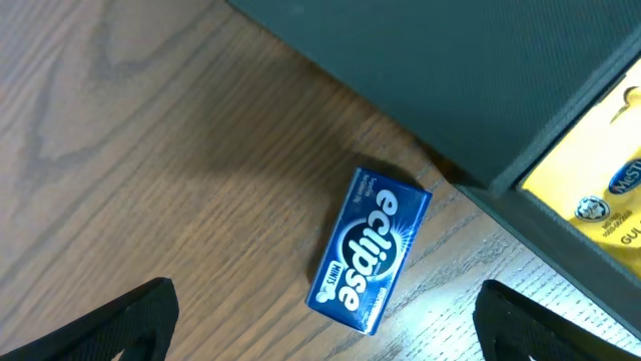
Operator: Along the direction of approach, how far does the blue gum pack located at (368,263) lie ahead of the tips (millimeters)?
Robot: 55 mm
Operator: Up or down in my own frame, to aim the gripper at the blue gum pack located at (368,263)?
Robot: down
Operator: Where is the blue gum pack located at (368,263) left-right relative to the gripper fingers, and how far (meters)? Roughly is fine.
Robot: 0.02 m right
